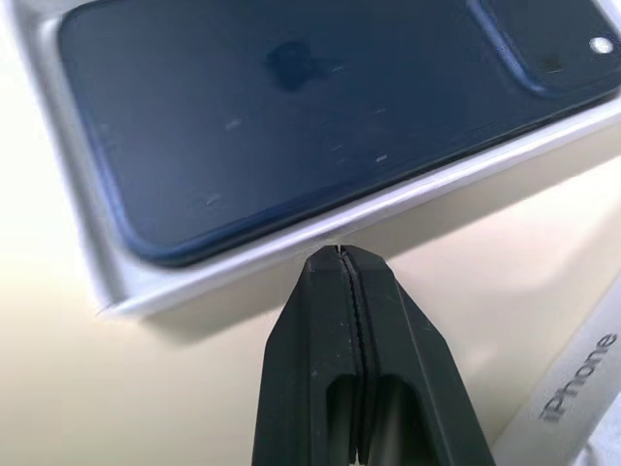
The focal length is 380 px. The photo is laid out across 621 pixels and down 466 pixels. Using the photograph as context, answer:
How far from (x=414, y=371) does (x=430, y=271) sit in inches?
2.50

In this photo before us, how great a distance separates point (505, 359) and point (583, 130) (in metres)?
0.075

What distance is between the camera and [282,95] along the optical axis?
0.338 ft

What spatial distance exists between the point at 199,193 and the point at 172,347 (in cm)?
4.5

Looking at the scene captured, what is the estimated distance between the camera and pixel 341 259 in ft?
0.270

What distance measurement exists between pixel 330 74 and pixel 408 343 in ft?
0.244

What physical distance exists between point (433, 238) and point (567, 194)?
0.051 metres

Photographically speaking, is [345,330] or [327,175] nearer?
[345,330]

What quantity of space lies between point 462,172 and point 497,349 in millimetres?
53

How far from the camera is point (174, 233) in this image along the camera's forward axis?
0.093m

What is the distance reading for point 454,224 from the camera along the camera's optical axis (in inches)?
4.75

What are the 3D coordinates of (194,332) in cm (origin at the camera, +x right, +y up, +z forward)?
(-3.2, -2.8, 10.8)

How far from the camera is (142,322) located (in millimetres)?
108

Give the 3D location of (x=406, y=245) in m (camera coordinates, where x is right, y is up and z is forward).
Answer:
(0.031, -0.004, 0.118)

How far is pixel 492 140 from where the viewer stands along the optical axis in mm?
106

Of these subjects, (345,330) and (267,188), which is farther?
(267,188)

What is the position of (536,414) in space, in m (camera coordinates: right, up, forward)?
(0.063, -0.050, 0.104)

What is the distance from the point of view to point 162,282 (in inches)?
3.73

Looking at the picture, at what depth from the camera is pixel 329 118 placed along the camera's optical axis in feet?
0.326

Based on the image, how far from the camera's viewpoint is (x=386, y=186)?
0.101 metres
